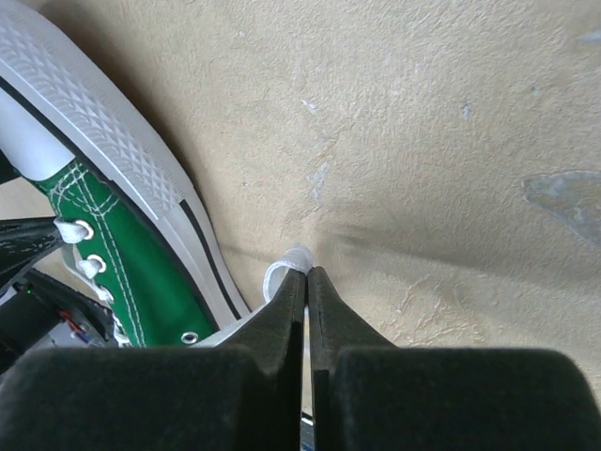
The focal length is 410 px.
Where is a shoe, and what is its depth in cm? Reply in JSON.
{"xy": [72, 135], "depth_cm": 14.2}
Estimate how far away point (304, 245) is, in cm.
17.1
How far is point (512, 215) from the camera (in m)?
0.111
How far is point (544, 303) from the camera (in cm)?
12.6
